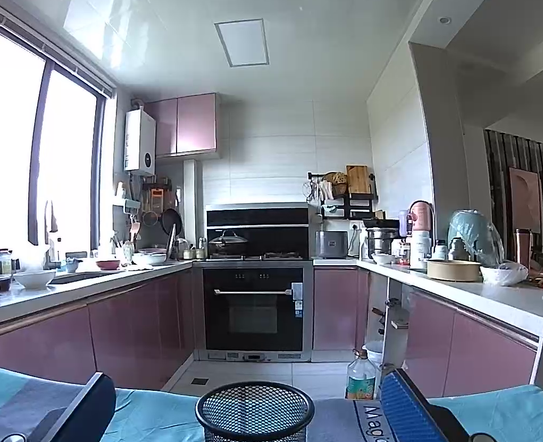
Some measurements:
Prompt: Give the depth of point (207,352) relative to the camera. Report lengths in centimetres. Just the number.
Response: 241.4

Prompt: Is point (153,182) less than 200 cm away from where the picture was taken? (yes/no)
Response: No.

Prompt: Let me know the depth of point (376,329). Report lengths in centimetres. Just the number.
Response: 194.9

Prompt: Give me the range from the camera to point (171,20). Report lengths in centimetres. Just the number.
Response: 170.9

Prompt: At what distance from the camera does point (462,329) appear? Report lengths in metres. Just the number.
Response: 0.816

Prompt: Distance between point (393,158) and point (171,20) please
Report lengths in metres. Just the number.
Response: 1.857

